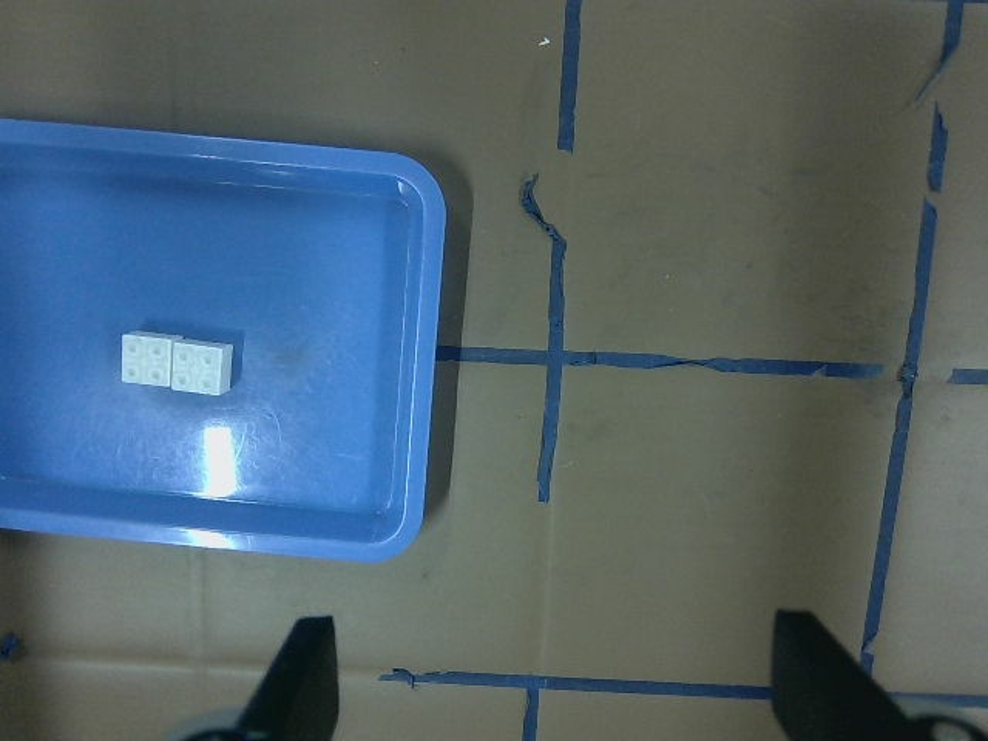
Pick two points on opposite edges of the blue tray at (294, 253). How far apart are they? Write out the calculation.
Actual size ≈ 26.3 cm
Opposite edges: (193, 544), (226, 139)
Size in the image = √((226 - 193)² + (544 - 139)²) = 406 px
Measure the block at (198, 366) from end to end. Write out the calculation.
Actual size ≈ 3.6 cm
Opposite edges: (172, 364), (230, 370)
Size in the image = √((230 - 172)² + (370 - 364)²) = 58 px
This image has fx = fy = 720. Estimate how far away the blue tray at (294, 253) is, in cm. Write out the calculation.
Distance from the camera = focal length · actual size / size in the image = 720 · 26.3 / 406 = 46.6 cm
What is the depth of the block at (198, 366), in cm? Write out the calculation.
Distance from the camera = focal length · actual size / size in the image = 720 · 3.6 / 58 = 44.7 cm
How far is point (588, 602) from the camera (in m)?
0.513
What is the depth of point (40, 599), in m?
0.521
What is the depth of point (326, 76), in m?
0.457
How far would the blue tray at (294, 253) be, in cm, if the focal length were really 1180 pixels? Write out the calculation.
Distance from the camera = focal length · actual size / size in the image = 1180 · 26.3 / 406 = 76.4 cm
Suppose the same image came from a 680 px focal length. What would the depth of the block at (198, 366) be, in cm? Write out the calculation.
Distance from the camera = focal length · actual size / size in the image = 680 · 3.6 / 58 = 42.2 cm
